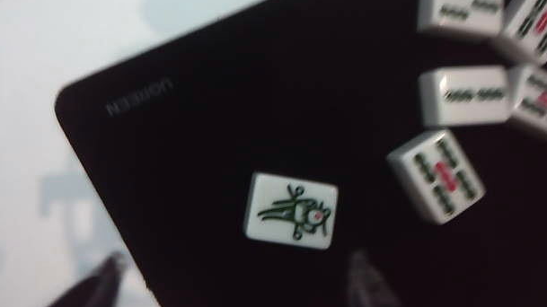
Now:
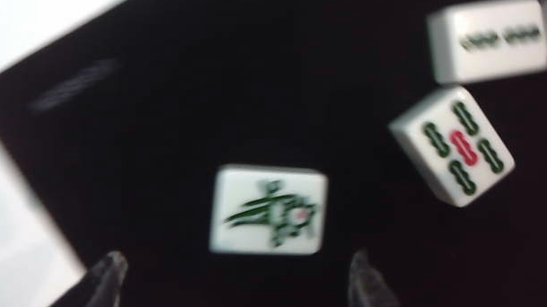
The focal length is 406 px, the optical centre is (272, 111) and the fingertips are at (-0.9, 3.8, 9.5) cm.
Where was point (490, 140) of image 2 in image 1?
[467, 172]
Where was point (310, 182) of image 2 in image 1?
[325, 191]
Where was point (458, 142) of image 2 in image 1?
[442, 171]
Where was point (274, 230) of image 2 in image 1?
[296, 226]
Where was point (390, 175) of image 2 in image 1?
[385, 196]
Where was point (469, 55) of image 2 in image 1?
[451, 105]
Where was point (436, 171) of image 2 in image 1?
[423, 194]
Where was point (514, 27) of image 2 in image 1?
[485, 88]
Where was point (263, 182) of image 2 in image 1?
[289, 187]
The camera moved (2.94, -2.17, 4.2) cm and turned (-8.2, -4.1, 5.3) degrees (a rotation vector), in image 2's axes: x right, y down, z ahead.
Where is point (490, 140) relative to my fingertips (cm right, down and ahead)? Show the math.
In image 1: (467, 172)
Lens distortion: small
Without the rotation = (467, 172) rotated by (8.2, 4.1, -5.3) degrees = (505, 95)
Disparity in y = 95 - 140 = -45 px
Pixels from centre = 95 - 111 = -16 px
Depth = (focal length · move down - pixels from centre · move ahead) / disparity = (406 · (-2.17) - (-16) · 4.2) / (-45) = (-881.02 - (-67.2)) / (-45) = -813.82 / (-45) = 18.1 cm
Right of the camera = (x - centre x) · depth / focal length = (490 - 272) · 18.1 / 406 = 9.7 cm
Down from the camera = (y - centre y) · depth / focal length = (140 - 111) · 18.1 / 406 = 1.3 cm
Offset = (right, down, depth) - fingertips = (9.7, 1.3, 18.1) - (-0.9, 3.8, 9.5) = (10.6, -2.5, 8.6) cm
Would the fingertips close on that exact spot? no
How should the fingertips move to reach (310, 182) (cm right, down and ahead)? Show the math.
In image 1: (325, 191)
Lens distortion: small
Without the rotation = (325, 191) rotated by (8.2, 4.1, -5.3) degrees = (358, 126)
Disparity in y = 126 - 182 = -56 px
Pixels from centre = 126 - 111 = 15 px
Depth = (focal length · move down - pixels from centre · move ahead) / disparity = (406 · (-2.17) - 15 · 4.2) / (-56) = (-881.02 - 63) / (-56) = -944.02 / (-56) = 16.9 cm
Right of the camera = (x - centre x) · depth / focal length = (310 - 272) · 16.9 / 406 = 1.6 cm
Down from the camera = (y - centre y) · depth / focal length = (182 - 111) · 16.9 / 406 = 3.0 cm
Offset = (right, down, depth) - fingertips = (1.6, 3.0, 16.9) - (-0.9, 3.8, 9.5) = (2.5, -0.8, 7.4) cm
Would the fingertips close on that exact spot? no
